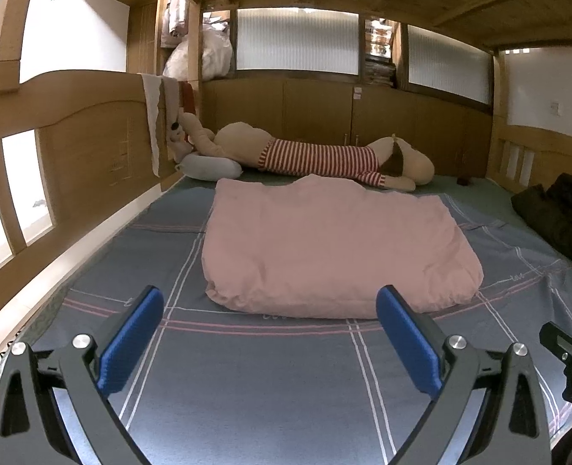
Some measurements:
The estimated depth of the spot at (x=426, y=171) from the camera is 41.7 inches.
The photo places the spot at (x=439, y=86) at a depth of 46.8 inches.
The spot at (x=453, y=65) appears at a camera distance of 43.9 inches.
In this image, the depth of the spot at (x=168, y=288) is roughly 17.2 inches.
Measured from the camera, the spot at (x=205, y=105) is 49.6 inches away.
